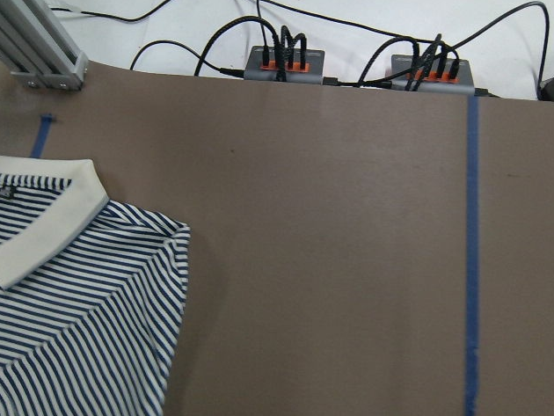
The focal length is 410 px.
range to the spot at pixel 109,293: 33.9 cm.
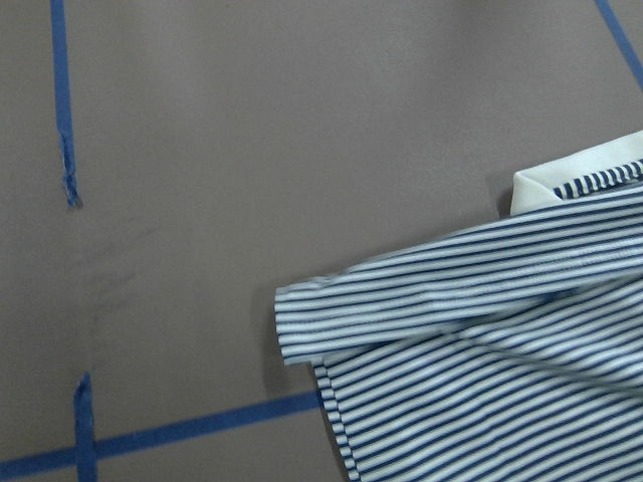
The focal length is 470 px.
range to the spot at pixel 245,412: 25.4 cm.
